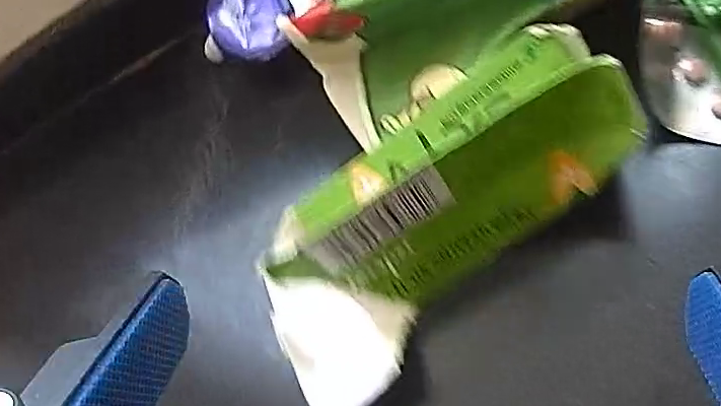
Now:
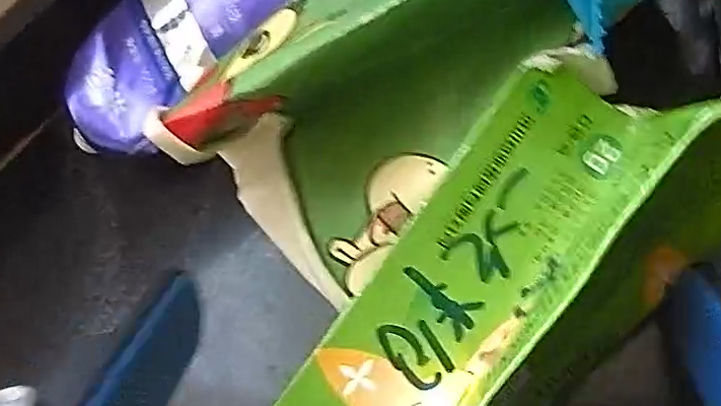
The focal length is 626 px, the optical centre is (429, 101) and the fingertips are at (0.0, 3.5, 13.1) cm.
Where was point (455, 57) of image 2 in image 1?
[479, 12]
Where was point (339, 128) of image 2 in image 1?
[398, 48]
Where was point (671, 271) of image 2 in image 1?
[577, 176]
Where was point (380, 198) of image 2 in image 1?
[418, 89]
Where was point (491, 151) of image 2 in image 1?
[489, 76]
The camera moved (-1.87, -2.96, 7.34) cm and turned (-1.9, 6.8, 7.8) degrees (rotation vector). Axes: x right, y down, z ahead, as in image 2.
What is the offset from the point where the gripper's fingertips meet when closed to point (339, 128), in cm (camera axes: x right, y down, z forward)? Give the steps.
Same point in image 1: (398, 48)
Lens distortion: small
With the camera's turn undone = (398, 48) rotated by (1.9, -6.8, -7.8) degrees = (314, 36)
Shift in y = 36 - 128 = -92 px
Pixels from centre = 36 - 101 = -65 px
Depth = (focal length * move down - pixels from centre * move ahead) / shift = (626 * (-2.96) - (-65) * 7.34) / (-92) = (-1852.96 - (-477.1)) / (-92) = -1375.86 / (-92) = 15.0 cm
Right of the camera = (x - centre x) * depth / focal length = (339 - 429) * 15.0 / 626 = -2.2 cm
Down from the camera = (y - centre y) * depth / focal length = (128 - 101) * 15.0 / 626 = 0.6 cm
Offset = (right, down, depth) - fingertips = (-2.2, 0.6, 15.0) - (0.0, 3.5, 13.1) = (-2.2, -2.9, 1.9) cm
Would closing now pinch that exact spot? no
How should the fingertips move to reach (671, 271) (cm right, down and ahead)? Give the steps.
Same point in image 1: (577, 176)
Lens distortion: too large to triangulate
Depth by eye ~ 11.2 cm
Right of the camera ~ 4.7 cm
Down from the camera ~ 3.3 cm
Offset = (right, down, depth) - fingertips = (4.7, 3.3, 11.2) - (0.0, 3.5, 13.1) = (4.7, -0.2, -1.9) cm
Would closing now pinch that exact spot? maybe
